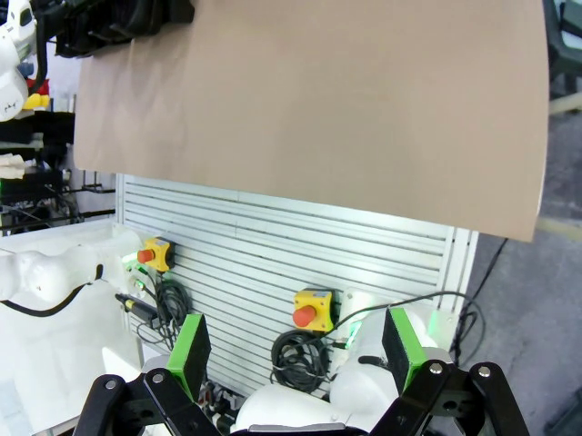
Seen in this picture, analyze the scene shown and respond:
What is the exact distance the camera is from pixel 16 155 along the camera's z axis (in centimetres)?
141.9

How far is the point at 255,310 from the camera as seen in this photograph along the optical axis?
0.808 meters

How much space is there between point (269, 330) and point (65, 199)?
2974mm

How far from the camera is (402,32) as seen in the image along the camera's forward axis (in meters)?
0.427

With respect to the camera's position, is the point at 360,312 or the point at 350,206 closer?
the point at 350,206

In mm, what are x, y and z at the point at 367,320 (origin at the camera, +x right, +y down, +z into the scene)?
(147, 187, 614)

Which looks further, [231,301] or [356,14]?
[231,301]

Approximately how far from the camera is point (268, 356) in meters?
0.815

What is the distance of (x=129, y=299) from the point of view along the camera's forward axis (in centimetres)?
104.2

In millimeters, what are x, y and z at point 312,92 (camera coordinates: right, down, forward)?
(33, -216, 511)

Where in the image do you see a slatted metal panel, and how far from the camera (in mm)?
[273, 245], 752 mm

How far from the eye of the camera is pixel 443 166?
438 mm

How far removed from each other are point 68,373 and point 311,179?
2.008m

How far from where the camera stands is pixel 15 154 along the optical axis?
142.7 centimetres

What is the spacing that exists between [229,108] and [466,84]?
416 mm

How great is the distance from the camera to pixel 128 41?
0.696 meters

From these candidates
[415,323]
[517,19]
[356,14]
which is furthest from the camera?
[415,323]

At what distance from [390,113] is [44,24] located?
58.6 cm
